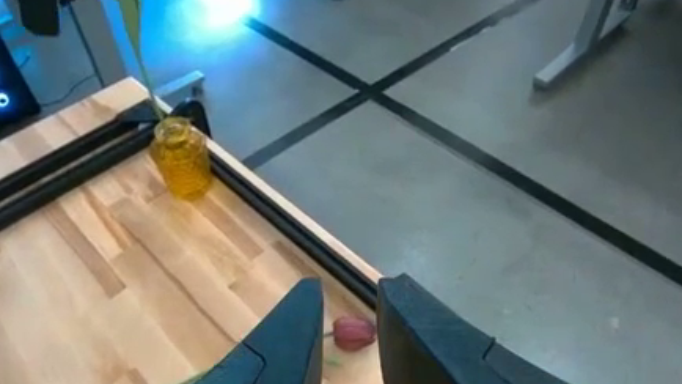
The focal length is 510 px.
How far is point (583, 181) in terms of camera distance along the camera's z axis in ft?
6.057

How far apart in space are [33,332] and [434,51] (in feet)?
7.203

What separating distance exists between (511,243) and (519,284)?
0.156 metres

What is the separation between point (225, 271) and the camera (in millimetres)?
603

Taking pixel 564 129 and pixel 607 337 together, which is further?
pixel 564 129

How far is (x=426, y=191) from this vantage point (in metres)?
1.834

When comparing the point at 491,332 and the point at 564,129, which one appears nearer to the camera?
the point at 491,332

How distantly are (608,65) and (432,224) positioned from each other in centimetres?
122.6

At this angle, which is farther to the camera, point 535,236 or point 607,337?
point 535,236

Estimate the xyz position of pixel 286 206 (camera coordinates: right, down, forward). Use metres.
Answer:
(-0.070, 0.020, 0.656)

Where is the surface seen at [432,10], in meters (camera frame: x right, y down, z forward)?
(0.465, -0.923, 2.681)

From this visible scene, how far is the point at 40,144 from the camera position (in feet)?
2.486

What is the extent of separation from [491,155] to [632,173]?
48.6cm

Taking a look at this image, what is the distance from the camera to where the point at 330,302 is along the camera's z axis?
0.570 meters

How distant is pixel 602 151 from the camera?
6.374 feet

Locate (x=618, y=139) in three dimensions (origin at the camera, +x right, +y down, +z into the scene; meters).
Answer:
(1.041, -0.196, 1.986)

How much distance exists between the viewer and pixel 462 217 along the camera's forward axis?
1746 mm

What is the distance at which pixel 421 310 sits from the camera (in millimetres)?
88

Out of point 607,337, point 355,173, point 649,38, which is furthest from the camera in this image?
point 649,38

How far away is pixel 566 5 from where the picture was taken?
104.84 inches

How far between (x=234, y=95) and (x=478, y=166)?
3.539ft

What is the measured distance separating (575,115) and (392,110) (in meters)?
0.722

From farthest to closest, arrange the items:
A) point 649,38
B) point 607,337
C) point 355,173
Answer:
point 649,38, point 355,173, point 607,337
